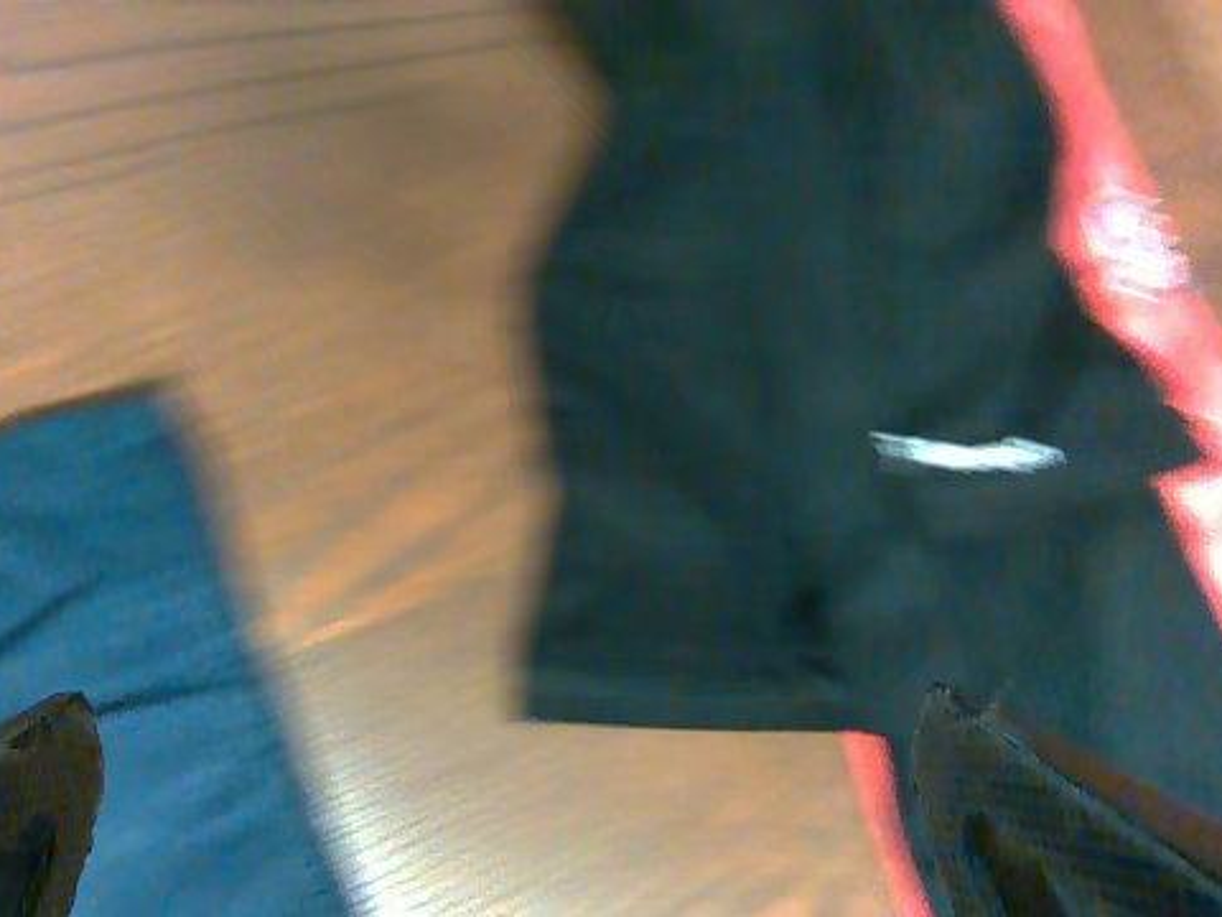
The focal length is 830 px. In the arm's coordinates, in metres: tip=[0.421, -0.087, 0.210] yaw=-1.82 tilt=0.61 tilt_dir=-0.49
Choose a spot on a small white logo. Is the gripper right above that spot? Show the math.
Small white logo: pixel (973, 457)
Spot straight below the gripper: (406, 643)
Offset right in the picture ≈ 0.223 m
Offset up in the picture ≈ 0.073 m
Picture right, in the arm's axes = (cos(yaw), sin(yaw)) = (cos(-1.82), sin(-1.82)) = (-0.247, -0.969)
Picture up, in the arm's axes = (-sin(yaw), cos(yaw)) = (0.969, -0.247)
Move = offset right · picture right + offset up · picture up = 0.223 · (-0.247, -0.969) + 0.073 · (0.969, -0.247) = (0.016, -0.234) m
New position = tip + move = (0.421, -0.087) + (0.016, -0.234) = (0.437, -0.321) m
Distance to move = √(0.016² + (-0.234)²) = 0.235 m
Lined up (within 0.02 m)? 0.235 ≥ 0.02, so no
